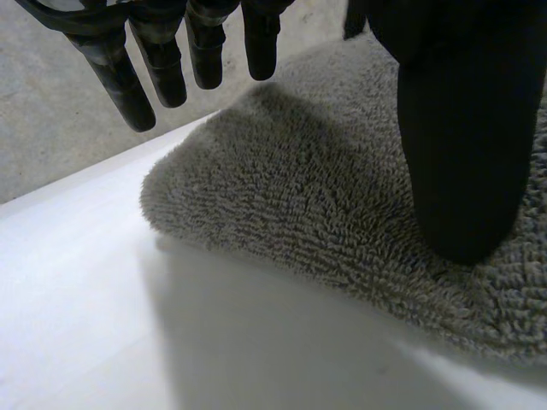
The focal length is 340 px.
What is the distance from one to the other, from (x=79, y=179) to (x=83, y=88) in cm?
16.1

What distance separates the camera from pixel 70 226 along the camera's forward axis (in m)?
0.348

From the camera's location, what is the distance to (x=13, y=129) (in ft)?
1.716

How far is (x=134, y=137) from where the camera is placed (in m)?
0.612

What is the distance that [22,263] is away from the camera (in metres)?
0.308

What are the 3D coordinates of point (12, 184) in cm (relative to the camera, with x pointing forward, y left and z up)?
(53.9, 42.5, 3.7)

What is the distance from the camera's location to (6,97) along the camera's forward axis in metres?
0.510

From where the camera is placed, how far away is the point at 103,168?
52.9 centimetres

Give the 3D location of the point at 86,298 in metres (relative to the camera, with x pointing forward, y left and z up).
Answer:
(0.240, 0.135, -0.065)

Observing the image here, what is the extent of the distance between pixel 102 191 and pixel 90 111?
0.231 meters

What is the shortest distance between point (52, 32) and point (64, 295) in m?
0.470

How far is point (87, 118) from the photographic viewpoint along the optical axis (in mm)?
568

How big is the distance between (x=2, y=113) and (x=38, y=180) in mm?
112

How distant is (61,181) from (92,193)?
0.169 metres

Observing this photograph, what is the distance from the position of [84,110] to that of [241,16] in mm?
342

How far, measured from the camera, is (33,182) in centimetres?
55.2

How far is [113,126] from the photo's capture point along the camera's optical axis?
0.590 metres

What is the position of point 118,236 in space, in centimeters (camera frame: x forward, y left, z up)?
(30.4, 14.2, -2.6)
